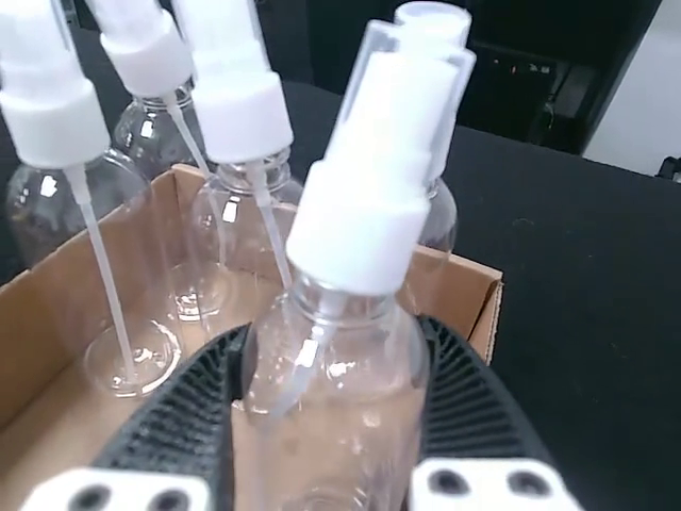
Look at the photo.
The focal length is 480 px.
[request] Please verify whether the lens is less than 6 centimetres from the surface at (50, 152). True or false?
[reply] False
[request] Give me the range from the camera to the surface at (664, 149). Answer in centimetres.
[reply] 121.8
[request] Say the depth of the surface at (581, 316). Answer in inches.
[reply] 8.9
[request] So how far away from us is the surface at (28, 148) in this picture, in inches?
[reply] 4.3
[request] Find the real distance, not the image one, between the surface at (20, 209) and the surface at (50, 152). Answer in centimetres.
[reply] 2.1
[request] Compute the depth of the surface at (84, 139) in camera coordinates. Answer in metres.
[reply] 0.114
